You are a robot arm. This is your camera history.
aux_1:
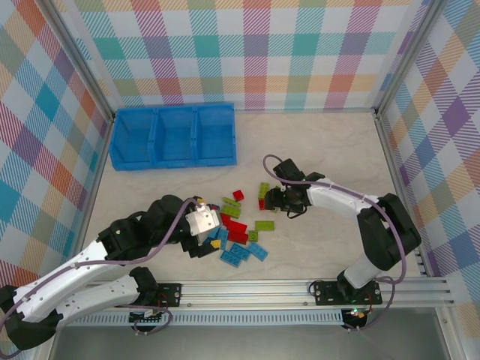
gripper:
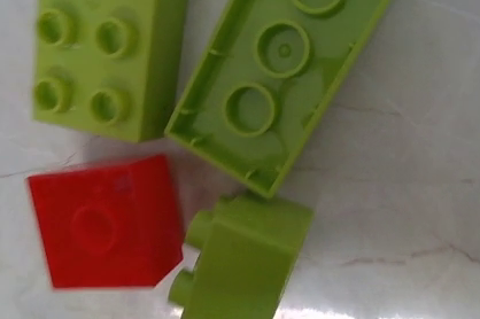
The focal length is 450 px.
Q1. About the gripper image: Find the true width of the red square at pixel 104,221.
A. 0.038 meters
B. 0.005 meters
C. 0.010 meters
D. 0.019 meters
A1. A

